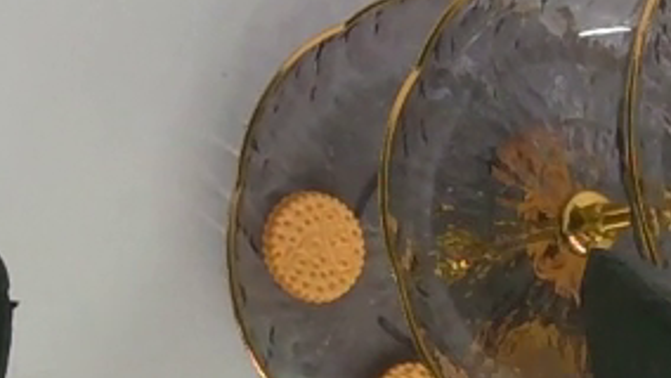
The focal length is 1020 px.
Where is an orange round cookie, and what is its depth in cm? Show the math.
Location: (313, 239)
Edge pixels: (314, 192), (314, 303)
Apparent size = 303 − 192 = 111 px
Real size ≈ 4.9 cm
Distance = focal length × real size / apparent size = 1020 × 4.9 / 111 = 45.0 cm
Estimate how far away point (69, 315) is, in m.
0.422
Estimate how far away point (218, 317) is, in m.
0.443
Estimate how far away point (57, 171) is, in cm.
43.2
